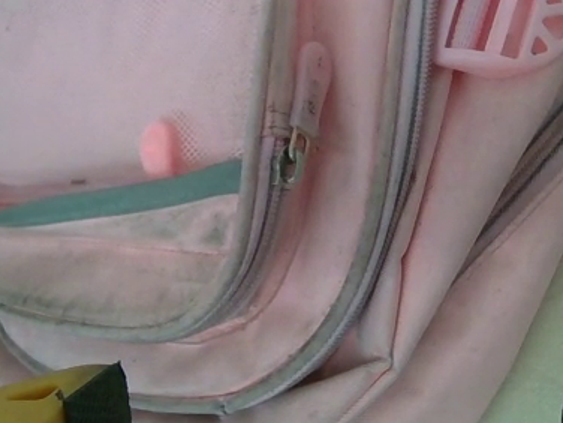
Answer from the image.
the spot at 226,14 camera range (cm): 18.6
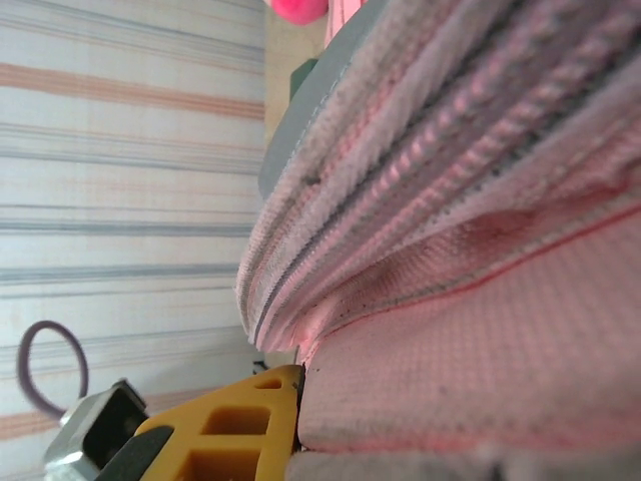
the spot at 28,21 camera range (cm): 57.8
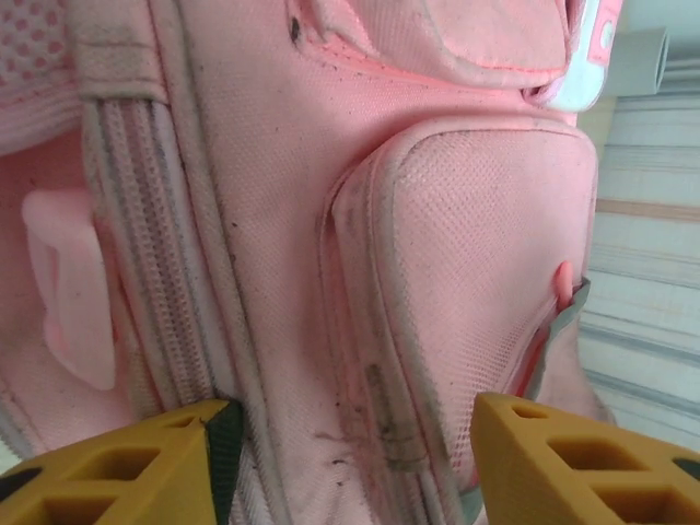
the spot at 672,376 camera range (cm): 62.5
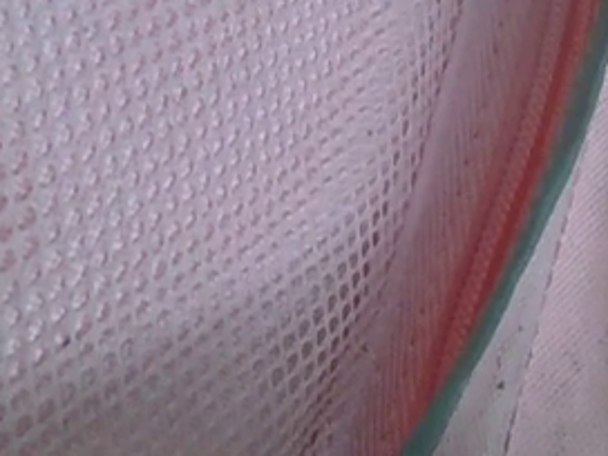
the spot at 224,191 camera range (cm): 8.2
